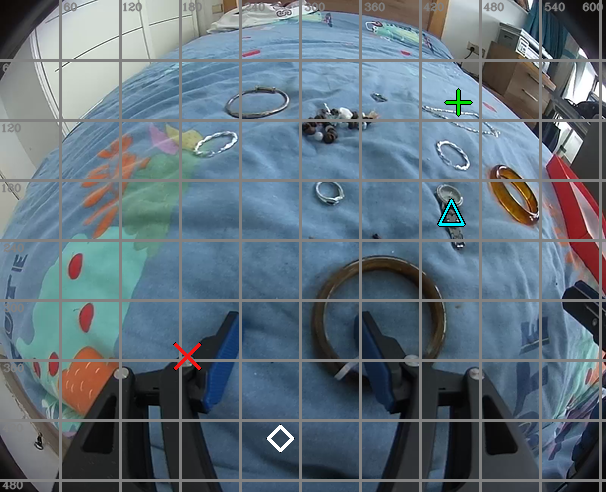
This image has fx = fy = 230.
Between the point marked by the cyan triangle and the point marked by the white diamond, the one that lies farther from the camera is the point marked by the cyan triangle.
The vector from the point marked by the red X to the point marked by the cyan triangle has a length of 0.19 meters.
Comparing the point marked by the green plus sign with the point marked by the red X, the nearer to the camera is the point marked by the red X.
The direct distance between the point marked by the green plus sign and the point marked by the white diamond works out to 0.50 meters.
